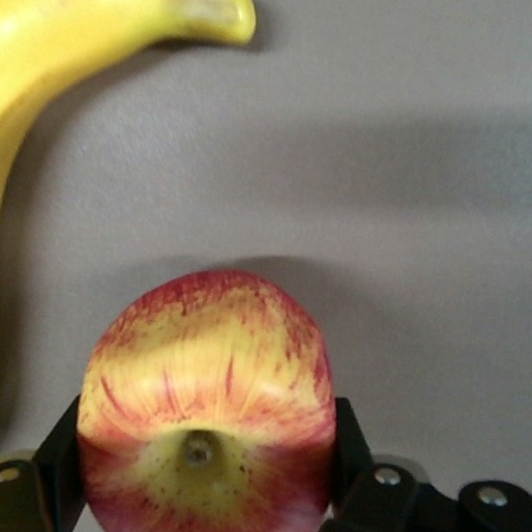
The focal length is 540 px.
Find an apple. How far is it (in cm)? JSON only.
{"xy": [205, 416], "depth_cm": 11.7}
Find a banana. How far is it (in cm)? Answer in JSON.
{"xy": [66, 9], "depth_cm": 14.8}
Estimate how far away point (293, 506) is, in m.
0.122
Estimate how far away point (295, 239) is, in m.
0.185
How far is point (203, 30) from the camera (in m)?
0.158
